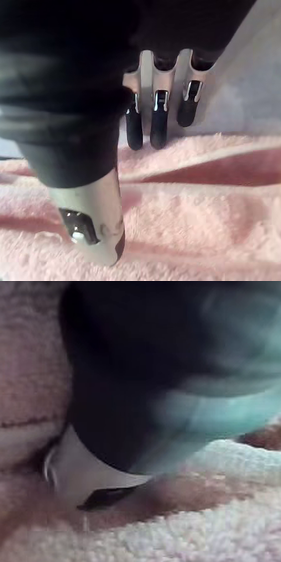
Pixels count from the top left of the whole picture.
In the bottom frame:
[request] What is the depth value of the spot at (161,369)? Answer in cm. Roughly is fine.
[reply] Approximately 8 cm
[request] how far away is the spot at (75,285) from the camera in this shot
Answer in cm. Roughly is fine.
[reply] Approximately 7 cm
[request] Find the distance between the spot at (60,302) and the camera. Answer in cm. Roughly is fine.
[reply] Approximately 9 cm
